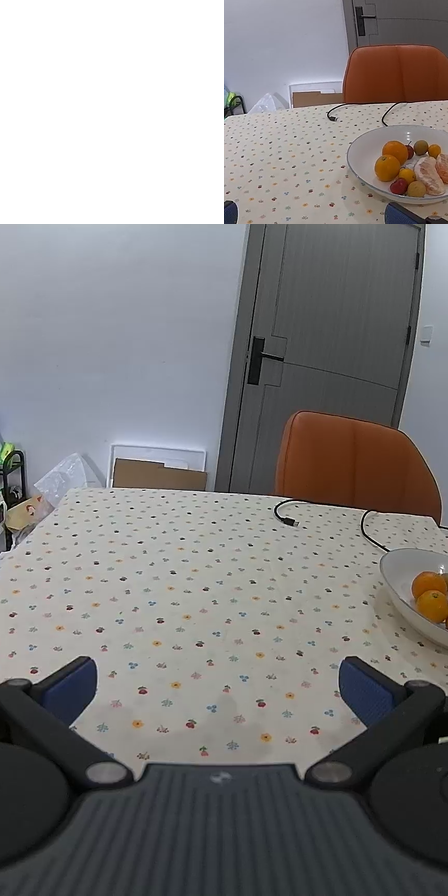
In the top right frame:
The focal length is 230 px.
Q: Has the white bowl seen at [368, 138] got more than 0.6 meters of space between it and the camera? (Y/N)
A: N
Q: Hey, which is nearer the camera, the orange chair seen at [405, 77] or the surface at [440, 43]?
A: The orange chair seen at [405, 77]
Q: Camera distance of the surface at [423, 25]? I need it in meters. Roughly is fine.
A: 1.64 meters
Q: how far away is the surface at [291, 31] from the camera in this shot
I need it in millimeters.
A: 1800 millimeters
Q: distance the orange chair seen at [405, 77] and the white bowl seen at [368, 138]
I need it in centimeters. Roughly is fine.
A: 50 centimeters
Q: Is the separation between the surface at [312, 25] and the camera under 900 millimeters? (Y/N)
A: N
